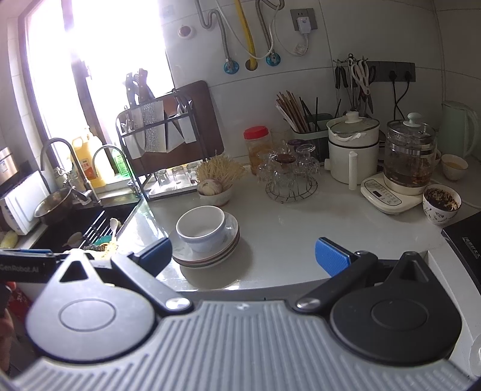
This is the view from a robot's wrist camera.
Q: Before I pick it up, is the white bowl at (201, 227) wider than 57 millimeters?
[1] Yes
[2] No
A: [1] Yes
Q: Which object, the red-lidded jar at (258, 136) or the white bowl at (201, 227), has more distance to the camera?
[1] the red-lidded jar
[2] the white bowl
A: [1] the red-lidded jar
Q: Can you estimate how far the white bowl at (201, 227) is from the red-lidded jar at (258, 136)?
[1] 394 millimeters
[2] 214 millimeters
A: [1] 394 millimeters
